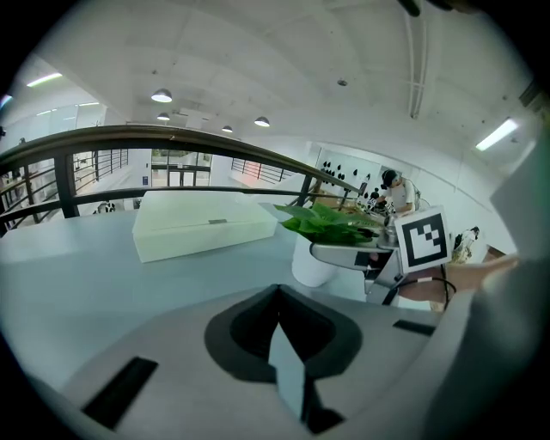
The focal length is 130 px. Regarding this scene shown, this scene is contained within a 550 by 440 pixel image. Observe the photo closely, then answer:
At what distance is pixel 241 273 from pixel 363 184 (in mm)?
3799

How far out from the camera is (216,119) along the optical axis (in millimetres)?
4857

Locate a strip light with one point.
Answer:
(498, 133)

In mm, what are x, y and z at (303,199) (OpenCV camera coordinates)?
(250, -186, 1096)

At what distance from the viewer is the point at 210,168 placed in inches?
268.29

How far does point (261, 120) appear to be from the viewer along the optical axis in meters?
3.498

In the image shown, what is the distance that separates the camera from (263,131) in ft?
16.042

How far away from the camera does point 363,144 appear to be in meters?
2.799

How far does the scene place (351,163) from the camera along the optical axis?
448.9cm

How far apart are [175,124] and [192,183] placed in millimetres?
3351

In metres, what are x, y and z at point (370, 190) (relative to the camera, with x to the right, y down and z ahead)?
(3.645, -1.179, 4.203)

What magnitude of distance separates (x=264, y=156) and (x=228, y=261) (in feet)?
1.889

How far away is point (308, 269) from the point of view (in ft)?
0.710

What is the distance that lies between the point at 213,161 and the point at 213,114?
2.587 metres

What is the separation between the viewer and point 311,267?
211 mm

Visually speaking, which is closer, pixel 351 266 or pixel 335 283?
pixel 351 266

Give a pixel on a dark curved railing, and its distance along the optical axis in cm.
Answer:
(216, 140), 44.4 cm

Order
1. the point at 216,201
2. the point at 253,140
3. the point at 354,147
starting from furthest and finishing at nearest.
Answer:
the point at 253,140, the point at 354,147, the point at 216,201

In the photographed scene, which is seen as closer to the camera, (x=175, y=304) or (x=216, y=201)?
(x=175, y=304)
